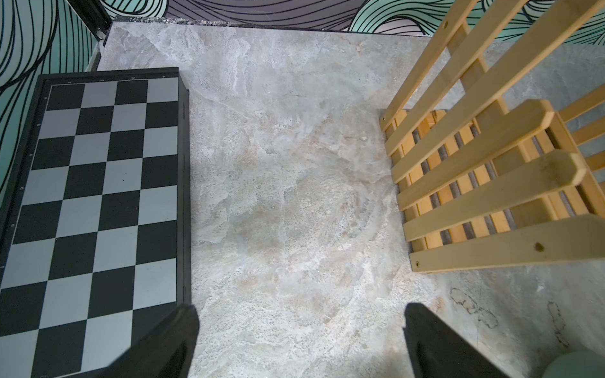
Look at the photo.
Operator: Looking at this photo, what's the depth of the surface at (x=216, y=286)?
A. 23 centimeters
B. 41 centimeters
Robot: A.
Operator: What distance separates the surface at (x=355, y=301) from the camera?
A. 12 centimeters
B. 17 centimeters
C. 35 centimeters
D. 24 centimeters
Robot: D.
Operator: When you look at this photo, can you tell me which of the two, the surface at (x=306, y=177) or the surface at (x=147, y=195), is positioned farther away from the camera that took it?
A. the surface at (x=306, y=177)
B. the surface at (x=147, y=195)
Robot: A.
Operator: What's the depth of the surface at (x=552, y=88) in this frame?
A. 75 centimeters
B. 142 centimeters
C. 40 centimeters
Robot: C.
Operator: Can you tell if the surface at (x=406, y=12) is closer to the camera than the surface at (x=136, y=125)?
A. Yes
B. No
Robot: B.
